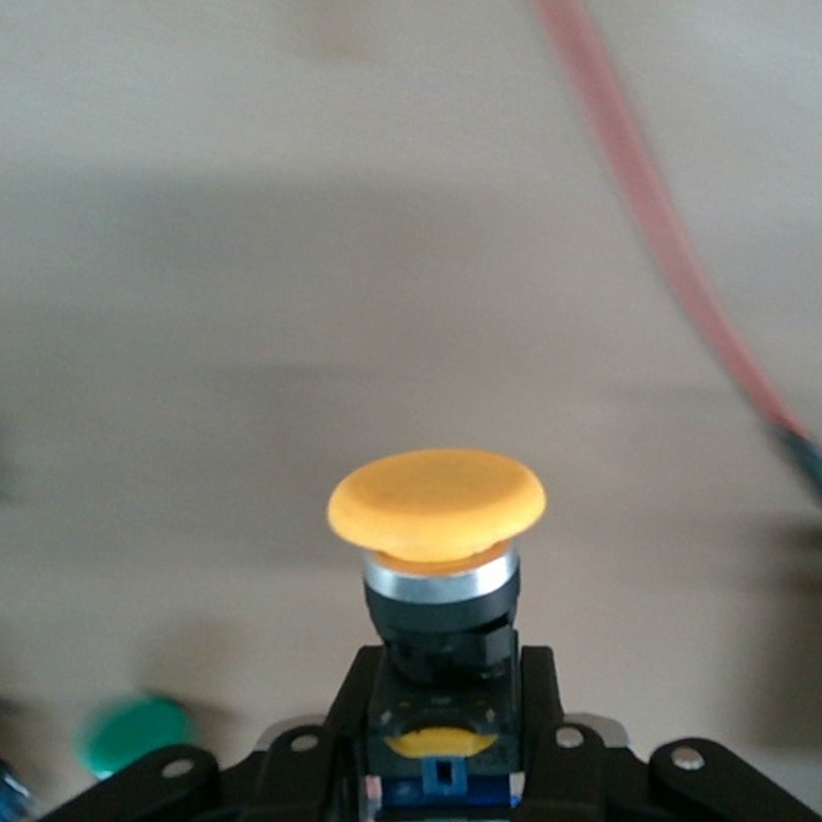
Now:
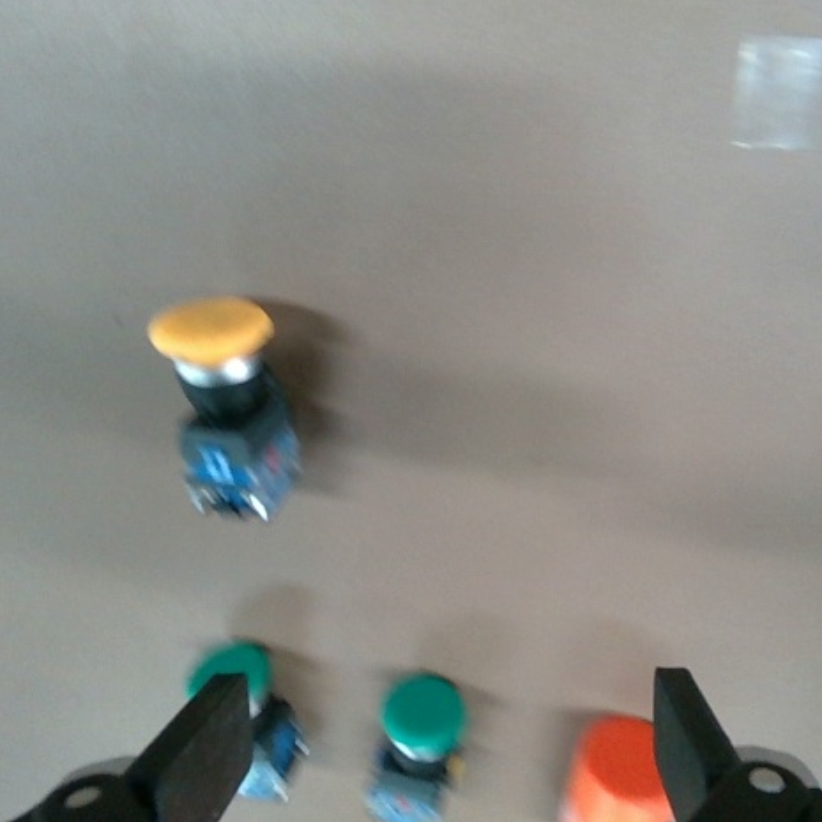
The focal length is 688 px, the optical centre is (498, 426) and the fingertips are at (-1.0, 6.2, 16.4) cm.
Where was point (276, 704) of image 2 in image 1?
out of view
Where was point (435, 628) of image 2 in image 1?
[145, 641]
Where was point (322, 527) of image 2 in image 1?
out of view
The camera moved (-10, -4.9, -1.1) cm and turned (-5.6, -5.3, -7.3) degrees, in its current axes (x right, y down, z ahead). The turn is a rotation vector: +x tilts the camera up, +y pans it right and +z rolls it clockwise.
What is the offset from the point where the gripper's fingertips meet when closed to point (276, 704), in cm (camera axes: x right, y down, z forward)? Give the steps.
Same point in image 1: out of view, so can't triangulate
Depth ≈ 34.9 cm
Right of the camera ≈ -11.4 cm
Down from the camera ≈ 14.2 cm
From the fingertips = (right, down, depth) − fingertips = (-11.4, 14.2, 34.9) − (-1.0, 6.2, 16.4) = (-10.4, 8.0, 18.5) cm
If I closed now, would that point be between the fingertips? no
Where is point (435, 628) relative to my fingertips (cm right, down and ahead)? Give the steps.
Same point in image 1: (145, 641)
Lens distortion: small
Corrected for the turn = (145, 641) rotated by (5.6, 5.3, 7.3) degrees = (210, 523)
Shift in x = 210 − 435 = -225 px
Pixels from centre = 210 − 498 = -288 px
Depth = (focal length × move right − pixels from centre × move ahead) / shift = (688 × (-10) − (-288) × (-1.1)) / (-225) = (-6880 − 316.8) / (-225) = -7196.8 / (-225) = 32.0 cm
Right of the camera = (x − centre x) × depth / focal length = (435 − 498) × 32.0 / 688 = -2.9 cm
Down from the camera = (y − centre y) × depth / focal length = (628 − 426) × 32.0 / 688 = 9.4 cm
From the fingertips = (right, down, depth) − fingertips = (-2.9, 9.4, 32.0) − (-1.0, 6.2, 16.4) = (-1.9, 3.2, 15.6) cm
If I closed now, would that point be between the fingertips? no
